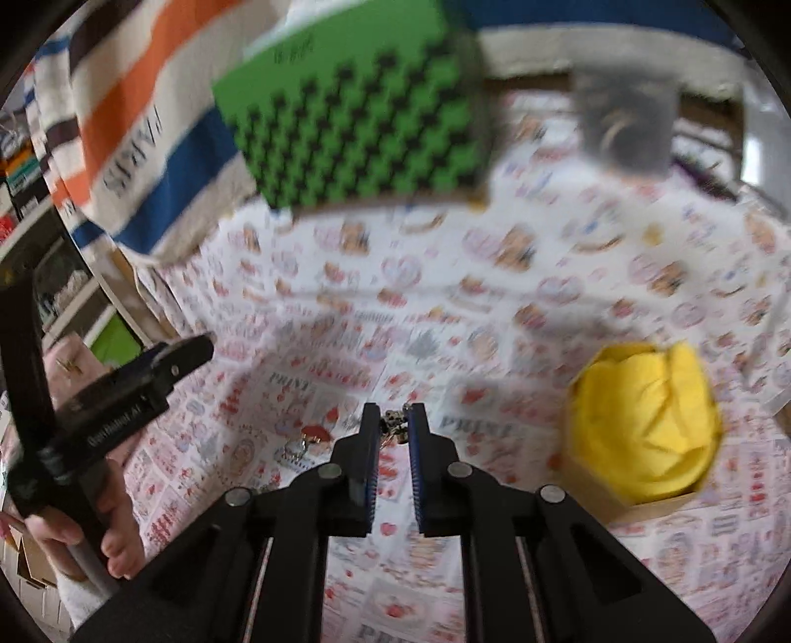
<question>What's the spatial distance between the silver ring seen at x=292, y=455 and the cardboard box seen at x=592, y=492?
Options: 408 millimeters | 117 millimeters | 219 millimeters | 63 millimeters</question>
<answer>219 millimeters</answer>
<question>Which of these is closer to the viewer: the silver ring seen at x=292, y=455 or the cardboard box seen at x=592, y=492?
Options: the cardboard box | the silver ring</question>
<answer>the cardboard box</answer>
